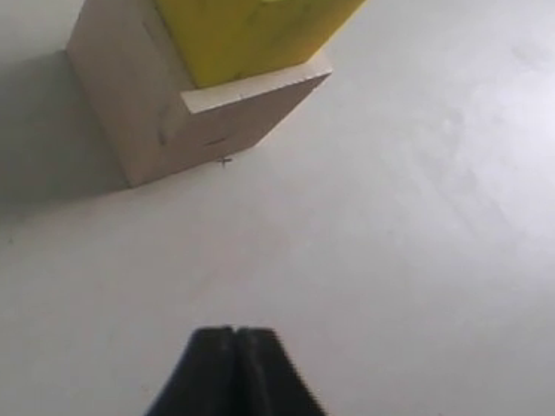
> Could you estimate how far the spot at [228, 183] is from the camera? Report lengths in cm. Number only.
37.9
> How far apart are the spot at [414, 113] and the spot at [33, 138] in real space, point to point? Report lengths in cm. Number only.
23.5
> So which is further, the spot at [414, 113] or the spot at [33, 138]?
spot at [414, 113]
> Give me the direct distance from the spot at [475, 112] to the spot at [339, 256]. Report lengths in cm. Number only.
15.9
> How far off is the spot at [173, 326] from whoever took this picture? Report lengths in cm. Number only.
33.8
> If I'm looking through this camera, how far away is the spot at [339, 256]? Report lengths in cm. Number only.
39.5
